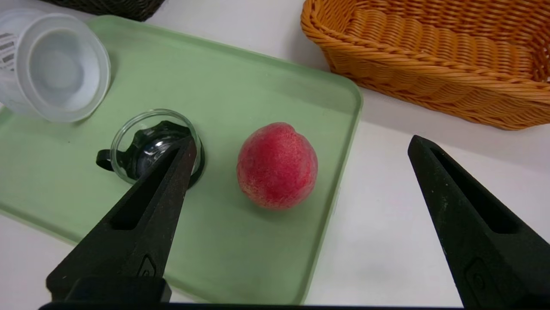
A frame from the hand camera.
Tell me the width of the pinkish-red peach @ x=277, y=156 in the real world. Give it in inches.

2.7 inches.

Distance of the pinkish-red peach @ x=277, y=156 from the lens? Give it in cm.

21.5 centimetres.

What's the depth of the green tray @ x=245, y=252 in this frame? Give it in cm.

25.2 centimetres.

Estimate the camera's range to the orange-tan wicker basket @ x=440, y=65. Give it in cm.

23.3 centimetres.

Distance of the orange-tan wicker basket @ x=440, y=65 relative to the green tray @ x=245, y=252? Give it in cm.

23.4 centimetres.

